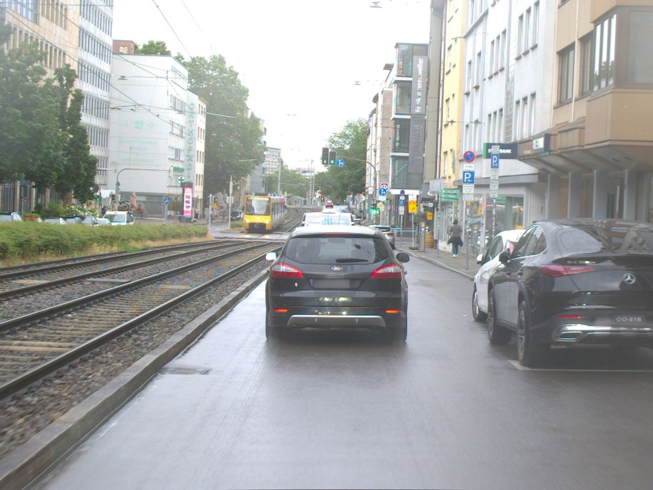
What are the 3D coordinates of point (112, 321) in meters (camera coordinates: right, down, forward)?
(-3.18, 1.14, 20.87)

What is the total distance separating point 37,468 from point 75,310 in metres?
14.3

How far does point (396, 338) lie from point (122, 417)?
646cm

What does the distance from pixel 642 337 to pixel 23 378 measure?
20.4 ft

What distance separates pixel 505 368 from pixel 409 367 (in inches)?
43.0

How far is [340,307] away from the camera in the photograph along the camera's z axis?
54.4 ft

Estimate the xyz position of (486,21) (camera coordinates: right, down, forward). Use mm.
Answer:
(7742, -10724, 67492)

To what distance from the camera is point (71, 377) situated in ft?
45.0

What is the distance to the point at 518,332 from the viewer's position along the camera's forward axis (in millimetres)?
17636

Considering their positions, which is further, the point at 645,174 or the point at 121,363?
the point at 645,174

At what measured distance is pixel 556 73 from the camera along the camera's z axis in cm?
4071

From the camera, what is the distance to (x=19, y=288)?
28.6 meters

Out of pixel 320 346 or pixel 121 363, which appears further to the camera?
pixel 320 346

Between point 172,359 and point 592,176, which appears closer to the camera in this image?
point 172,359

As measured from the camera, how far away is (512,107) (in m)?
50.7

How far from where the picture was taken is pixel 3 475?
7511mm

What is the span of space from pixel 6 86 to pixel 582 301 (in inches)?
1972

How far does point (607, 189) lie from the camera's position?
33.4 meters

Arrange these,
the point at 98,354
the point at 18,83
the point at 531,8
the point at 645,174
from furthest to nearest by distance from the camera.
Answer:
the point at 18,83 → the point at 531,8 → the point at 645,174 → the point at 98,354

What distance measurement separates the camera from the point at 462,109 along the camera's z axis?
75.4 m

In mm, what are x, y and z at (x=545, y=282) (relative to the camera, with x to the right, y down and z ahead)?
(2240, 381, 14309)

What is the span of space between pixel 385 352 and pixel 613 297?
3.31 m

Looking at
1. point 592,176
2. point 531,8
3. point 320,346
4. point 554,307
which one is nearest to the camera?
point 554,307
